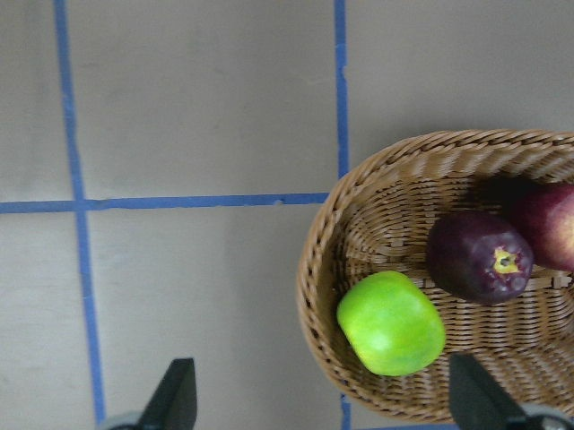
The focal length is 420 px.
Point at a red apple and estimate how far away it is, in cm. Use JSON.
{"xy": [543, 215], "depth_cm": 33.8}
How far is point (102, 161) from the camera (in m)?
0.368
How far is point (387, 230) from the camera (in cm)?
37.7
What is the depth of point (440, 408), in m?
0.345
